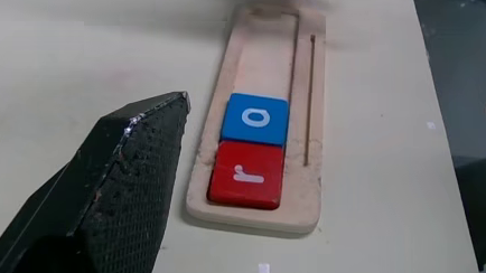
Prompt: Determine whether the wooden tray is narrower than 0.04 meters.
Response: No.

Prompt: From this photo, how wide is the blue block at column 255, row 119?
Response: About 0.033 meters.

Prompt: Does the red block at column 248, row 172 have a width larger than 0.056 meters?
Response: No.

Prompt: Given the red block at column 248, row 172 and the wooden tray, return the one farther from the camera.
Response: The wooden tray.

